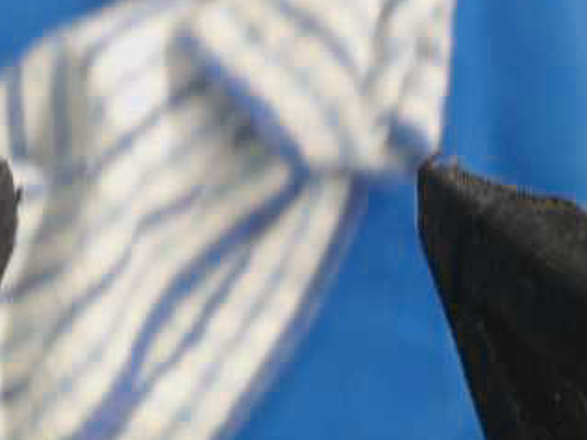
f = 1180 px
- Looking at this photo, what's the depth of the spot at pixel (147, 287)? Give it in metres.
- 0.352 m
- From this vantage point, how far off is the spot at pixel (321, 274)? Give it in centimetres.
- 37.1 cm
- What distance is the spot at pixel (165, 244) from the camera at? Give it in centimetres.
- 35.6 cm
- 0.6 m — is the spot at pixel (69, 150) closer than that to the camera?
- Yep
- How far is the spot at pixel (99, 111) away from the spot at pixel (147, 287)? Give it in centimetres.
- 5.6 cm
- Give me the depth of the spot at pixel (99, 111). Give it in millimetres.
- 359 mm
